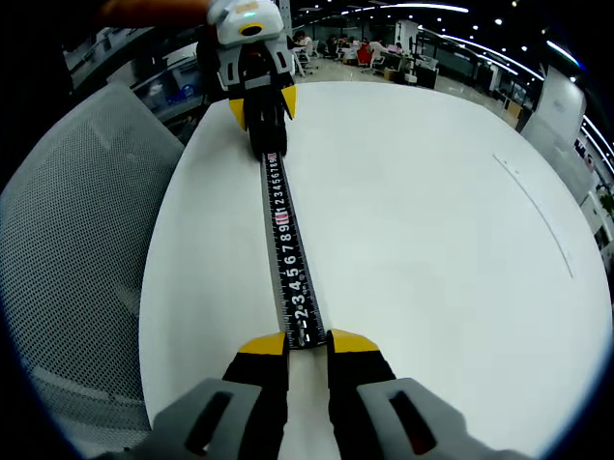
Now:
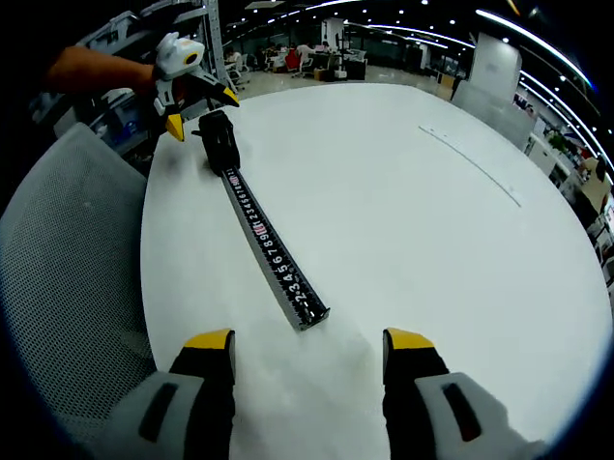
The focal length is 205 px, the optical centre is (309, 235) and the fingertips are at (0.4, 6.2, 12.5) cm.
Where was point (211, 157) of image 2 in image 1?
[252, 133]
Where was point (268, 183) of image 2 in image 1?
[311, 171]
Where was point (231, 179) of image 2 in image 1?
[269, 158]
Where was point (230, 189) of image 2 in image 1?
[264, 168]
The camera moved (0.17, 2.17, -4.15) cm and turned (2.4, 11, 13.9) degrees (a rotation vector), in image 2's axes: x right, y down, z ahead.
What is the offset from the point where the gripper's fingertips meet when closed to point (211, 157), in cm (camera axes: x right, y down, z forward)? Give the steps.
Same point in image 1: (252, 133)
Lens distortion: too large to triangulate
Depth by eye ≈ 25.7 cm
Right of the camera ≈ -14.3 cm
Down from the camera ≈ -11.5 cm
From the fingertips = (right, down, depth) - fingertips = (-14.3, -11.5, 25.7) - (0.4, 6.2, 12.5) = (-14.7, -17.7, 13.2) cm
Between the fingers? no
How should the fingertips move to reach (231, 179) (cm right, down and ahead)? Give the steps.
Same point in image 1: (269, 158)
Lens distortion: too large to triangulate
Depth by eye ≈ 24.8 cm
Right of the camera ≈ -10.3 cm
Down from the camera ≈ -7.4 cm
From the fingertips = (right, down, depth) - fingertips = (-10.3, -7.4, 24.8) - (0.4, 6.2, 12.5) = (-10.7, -13.6, 12.3) cm
Between the fingers? no
